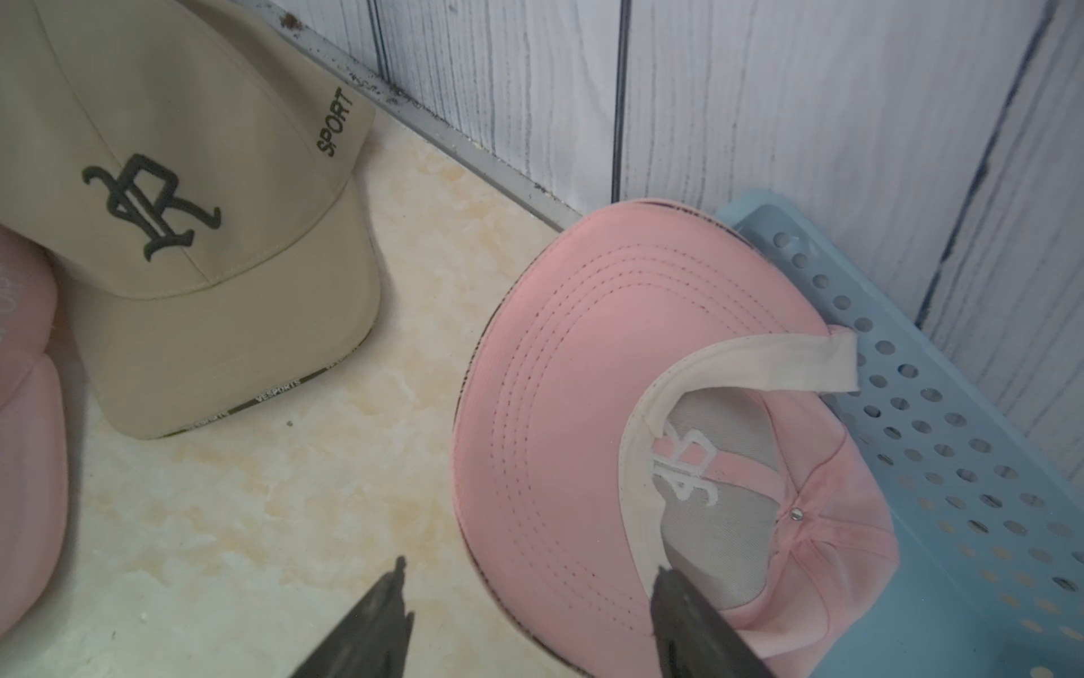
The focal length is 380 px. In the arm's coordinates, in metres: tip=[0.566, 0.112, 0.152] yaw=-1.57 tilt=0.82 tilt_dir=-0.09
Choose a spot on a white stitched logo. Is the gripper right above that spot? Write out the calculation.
White stitched logo: pixel (683, 474)
Where the gripper would land: (526, 560)
Gap right in the picture: about 0.081 m
Gap up in the picture: about 0.031 m
Picture right, in the arm's axes = (cos(yaw), sin(yaw)) = (cos(-1.57), sin(-1.57)) = (0.001, -1.000)
Picture up, in the arm's axes = (-sin(yaw), cos(yaw)) = (1.000, 0.001)
Move = gap right * picture right + gap up * picture up = 0.081 * (0.001, -1.000) + 0.031 * (1.000, 0.001) = (0.031, -0.081) m
Target = tip + move = (0.566, 0.112) + (0.031, -0.081) = (0.597, 0.031) m
Length of the move = sqrt(0.031^2 + (-0.081)^2) = 0.087 m
Lined up (within 0.02 m)? 0.087 >= 0.02, so no
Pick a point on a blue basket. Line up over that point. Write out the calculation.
Blue basket: pixel (980, 605)
Where the gripper would land: (526, 560)
Gap right in the picture: about 0.270 m
Gap up in the picture: about -0.031 m
Picture right, in the arm's axes = (cos(yaw), sin(yaw)) = (cos(-1.57), sin(-1.57)) = (0.001, -1.000)
Picture up, in the arm's axes = (-sin(yaw), cos(yaw)) = (1.000, 0.001)
Move = gap right * picture right + gap up * picture up = 0.270 * (0.001, -1.000) + (-0.031) * (1.000, 0.001) = (-0.031, -0.270) m
Target = tip + move = (0.566, 0.112) + (-0.031, -0.270) = (0.535, -0.158) m
Length of the move = sqrt((-0.031)^2 + (-0.270)^2) = 0.272 m
Lined up before the move (within 0.02 m)? 0.272 >= 0.02, so no
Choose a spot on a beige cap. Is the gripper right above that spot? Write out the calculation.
Beige cap: pixel (182, 137)
Where the gripper would land: (526, 560)
Gap right in the picture: about -0.171 m
Gap up in the picture: about 0.173 m
Picture right, in the arm's axes = (cos(yaw), sin(yaw)) = (cos(-1.57), sin(-1.57)) = (0.001, -1.000)
Picture up, in the arm's axes = (-sin(yaw), cos(yaw)) = (1.000, 0.001)
Move = gap right * picture right + gap up * picture up = -0.171 * (0.001, -1.000) + 0.173 * (1.000, 0.001) = (0.173, 0.171) m
Target = tip + move = (0.566, 0.112) + (0.173, 0.171) = (0.739, 0.283) m
Length of the move = sqrt(0.173^2 + 0.171^2) = 0.243 m
Lined up (within 0.02 m)? 0.243 >= 0.02, so no
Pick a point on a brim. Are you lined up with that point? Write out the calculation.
Brim: pixel (186, 359)
Where the gripper would land: (526, 560)
Gap right in the picture: about -0.189 m
Gap up in the picture: about 0.088 m
Picture right, in the arm's axes = (cos(yaw), sin(yaw)) = (cos(-1.57), sin(-1.57)) = (0.001, -1.000)
Picture up, in the arm's axes = (-sin(yaw), cos(yaw)) = (1.000, 0.001)
Move = gap right * picture right + gap up * picture up = -0.189 * (0.001, -1.000) + 0.088 * (1.000, 0.001) = (0.088, 0.189) m
Target = tip + move = (0.566, 0.112) + (0.088, 0.189) = (0.654, 0.301) m
Length of the move = sqrt(0.088^2 + 0.189^2) = 0.208 m
Lined up (within 0.02 m)? 0.208 >= 0.02, so no
